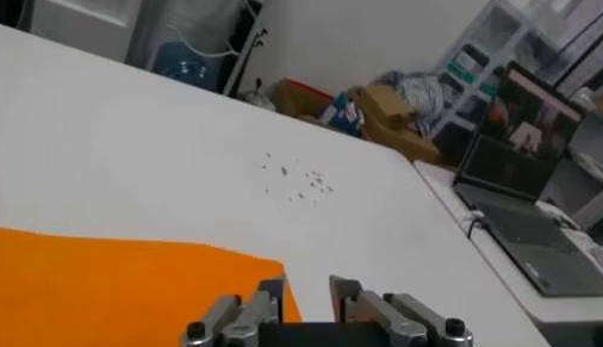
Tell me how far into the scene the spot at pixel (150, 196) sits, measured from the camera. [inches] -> 13.6
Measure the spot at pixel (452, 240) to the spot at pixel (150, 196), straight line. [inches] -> 18.0
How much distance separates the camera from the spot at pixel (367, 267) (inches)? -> 17.0
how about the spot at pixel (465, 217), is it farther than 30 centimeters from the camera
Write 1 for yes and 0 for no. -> 1
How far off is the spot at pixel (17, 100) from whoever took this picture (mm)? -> 349
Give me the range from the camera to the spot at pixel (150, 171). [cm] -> 37.0
